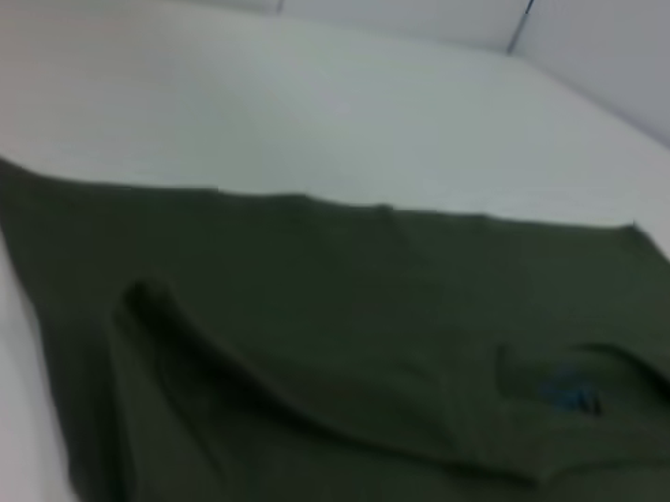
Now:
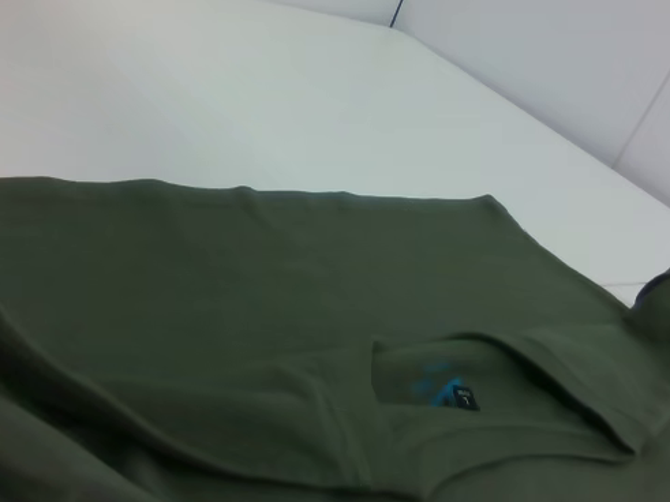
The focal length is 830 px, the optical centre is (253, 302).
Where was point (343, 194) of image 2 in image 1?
[482, 216]
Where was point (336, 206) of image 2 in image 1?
[474, 225]
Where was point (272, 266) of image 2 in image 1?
[417, 278]
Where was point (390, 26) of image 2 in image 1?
[509, 52]
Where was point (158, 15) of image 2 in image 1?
[293, 43]
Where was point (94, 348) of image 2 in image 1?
[263, 343]
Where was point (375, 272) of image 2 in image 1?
[517, 288]
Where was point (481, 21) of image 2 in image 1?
[610, 50]
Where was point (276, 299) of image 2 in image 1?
[423, 308]
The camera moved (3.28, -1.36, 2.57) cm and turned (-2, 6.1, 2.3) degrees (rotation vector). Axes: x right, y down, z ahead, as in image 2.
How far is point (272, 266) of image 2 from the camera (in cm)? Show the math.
In image 1: (417, 278)
Lens distortion: small
Corrected for the turn = (417, 278) rotated by (2, -6.1, -2.3) degrees = (325, 245)
Parallax in x = 325 - 272 = 53 px
Pixels from centre = 325 - 253 = 72 px
Depth = (focal length * move right - pixels from centre * move ahead) / parallax = (830 * 3.28 - 72 * 2.57) / 53 = (2722.4 - 185.04) / 53 = 2537.36 / 53 = 47.9 cm
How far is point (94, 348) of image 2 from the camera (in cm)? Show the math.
In image 1: (263, 343)
Lens distortion: small
Corrected for the turn = (263, 343) rotated by (2, -6.1, -2.3) degrees = (176, 315)
Parallax in x = 176 - 94 = 82 px
Pixels from centre = 176 - 253 = -77 px
Depth = (focal length * move right - pixels from centre * move ahead) / parallax = (830 * 3.28 - (-77) * 2.57) / 82 = (2722.4 - (-197.89)) / 82 = 2920.29 / 82 = 35.6 cm
